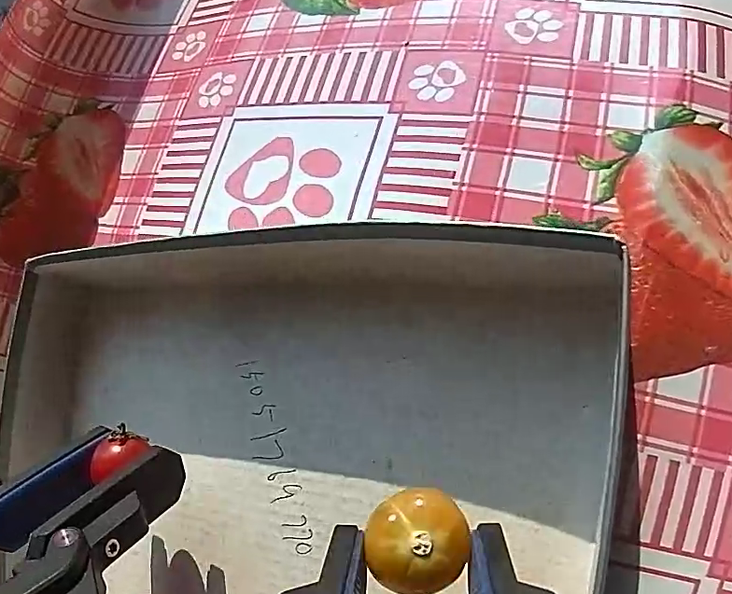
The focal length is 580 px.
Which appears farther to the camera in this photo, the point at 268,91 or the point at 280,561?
the point at 268,91

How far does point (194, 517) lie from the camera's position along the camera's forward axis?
0.558 feet

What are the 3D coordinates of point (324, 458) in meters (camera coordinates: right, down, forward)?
(-0.012, 0.045, 0.158)

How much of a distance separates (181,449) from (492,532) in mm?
112

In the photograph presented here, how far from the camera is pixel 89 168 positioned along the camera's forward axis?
239 mm

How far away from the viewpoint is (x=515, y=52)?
6.97 inches

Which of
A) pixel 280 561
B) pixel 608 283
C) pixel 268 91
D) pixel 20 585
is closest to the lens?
pixel 20 585

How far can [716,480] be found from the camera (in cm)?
12.1

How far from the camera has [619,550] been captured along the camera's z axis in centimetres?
12.5

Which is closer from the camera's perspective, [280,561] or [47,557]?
[47,557]

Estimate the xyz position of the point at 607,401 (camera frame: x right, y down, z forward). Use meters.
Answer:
(0.060, 0.025, 0.133)

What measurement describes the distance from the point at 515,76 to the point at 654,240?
7.1 cm

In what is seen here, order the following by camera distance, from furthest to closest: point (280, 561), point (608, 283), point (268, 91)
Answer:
point (268, 91) → point (280, 561) → point (608, 283)

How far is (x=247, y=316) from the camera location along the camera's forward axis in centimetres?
18.0

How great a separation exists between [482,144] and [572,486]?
10.5 cm

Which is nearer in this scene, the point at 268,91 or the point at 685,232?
the point at 685,232

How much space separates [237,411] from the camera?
173 mm

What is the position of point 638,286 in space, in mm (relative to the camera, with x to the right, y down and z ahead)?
(72, -5, 142)

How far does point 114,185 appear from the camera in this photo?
0.768 ft

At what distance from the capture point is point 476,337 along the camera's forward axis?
0.150 metres

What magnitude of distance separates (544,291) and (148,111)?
0.633 feet

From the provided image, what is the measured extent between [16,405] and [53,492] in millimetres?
60

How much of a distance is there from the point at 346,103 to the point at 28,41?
16.9 centimetres
